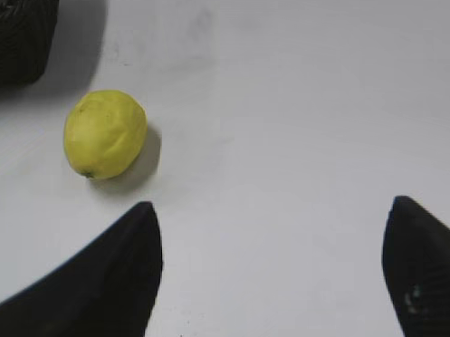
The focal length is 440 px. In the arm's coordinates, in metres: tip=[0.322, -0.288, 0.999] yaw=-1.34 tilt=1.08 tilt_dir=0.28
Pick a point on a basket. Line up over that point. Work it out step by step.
Basket: at (20, 25)
Spot straight below the gripper: below the picture
Gap right in the picture ≈ -0.226 m
Gap up in the picture ≈ 0.266 m
Picture right, in the arm's axes = (cos(yaw), sin(yaw)) = (cos(-1.34), sin(-1.34)) = (0.229, -0.973)
Picture up, in the arm's axes = (-sin(yaw), cos(yaw)) = (0.973, 0.229)
Move = gap right × picture right + gap up × picture up = -0.226 × (0.229, -0.973) + 0.266 × (0.973, 0.229) = (0.207, 0.281) m
Goal = tip + move = (0.322, -0.288) + (0.207, 0.281) = (0.529, -0.007) m
Distance to move = √(0.207² + 0.281²) = 0.349 m
Lined up before moving (within 0.02 m)? 0.349 ≥ 0.02, so no
